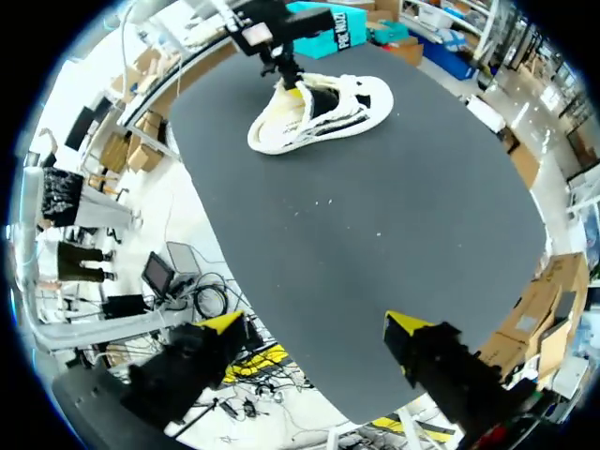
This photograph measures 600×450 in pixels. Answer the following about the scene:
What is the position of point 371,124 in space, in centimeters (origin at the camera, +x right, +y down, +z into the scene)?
(11.0, -21.5, 31.0)

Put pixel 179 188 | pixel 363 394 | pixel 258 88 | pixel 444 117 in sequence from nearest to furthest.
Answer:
1. pixel 363 394
2. pixel 444 117
3. pixel 258 88
4. pixel 179 188

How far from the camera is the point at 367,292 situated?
0.301 meters

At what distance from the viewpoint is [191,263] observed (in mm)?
1026

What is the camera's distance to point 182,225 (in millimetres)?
1247

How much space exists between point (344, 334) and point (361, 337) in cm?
3.0

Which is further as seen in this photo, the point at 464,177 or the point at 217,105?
the point at 217,105

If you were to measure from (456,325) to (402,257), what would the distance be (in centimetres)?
17.9

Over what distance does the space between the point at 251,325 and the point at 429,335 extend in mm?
1114

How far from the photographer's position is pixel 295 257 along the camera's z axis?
1.069 ft

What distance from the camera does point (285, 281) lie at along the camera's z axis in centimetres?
32.3

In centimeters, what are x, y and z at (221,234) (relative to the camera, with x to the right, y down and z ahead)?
(-17.7, -0.9, 35.4)

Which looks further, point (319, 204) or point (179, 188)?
point (179, 188)

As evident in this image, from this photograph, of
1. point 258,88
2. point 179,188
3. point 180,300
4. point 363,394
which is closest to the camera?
point 363,394

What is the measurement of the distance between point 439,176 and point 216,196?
0.448 m

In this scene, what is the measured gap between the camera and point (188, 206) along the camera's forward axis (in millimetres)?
1255

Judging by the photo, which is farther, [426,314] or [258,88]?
[258,88]

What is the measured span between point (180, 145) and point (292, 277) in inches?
19.08

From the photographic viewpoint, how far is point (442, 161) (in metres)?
0.307

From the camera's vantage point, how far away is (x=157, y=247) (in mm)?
1286

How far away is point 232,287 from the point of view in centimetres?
102.3

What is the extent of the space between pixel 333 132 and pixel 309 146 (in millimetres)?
55

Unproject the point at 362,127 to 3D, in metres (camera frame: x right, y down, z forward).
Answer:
(0.092, -0.208, 0.314)
